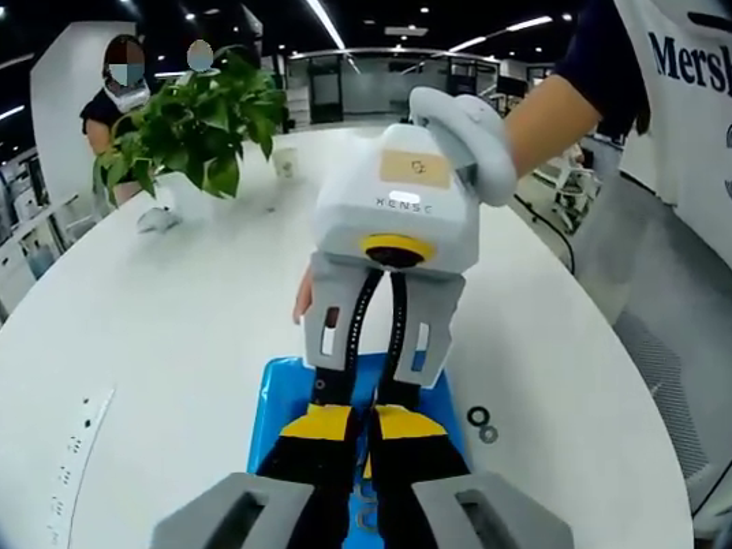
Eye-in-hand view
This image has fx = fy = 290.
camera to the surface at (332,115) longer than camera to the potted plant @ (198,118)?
Yes.
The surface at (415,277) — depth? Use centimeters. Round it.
It's 16 centimeters away.
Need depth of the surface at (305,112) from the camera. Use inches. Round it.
It's about 217 inches away.
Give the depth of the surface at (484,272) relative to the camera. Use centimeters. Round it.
Around 36 centimeters.
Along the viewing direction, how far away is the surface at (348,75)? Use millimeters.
Maybe 5122 millimeters.
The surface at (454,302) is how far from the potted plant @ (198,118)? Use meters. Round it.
My estimate is 0.43 meters.
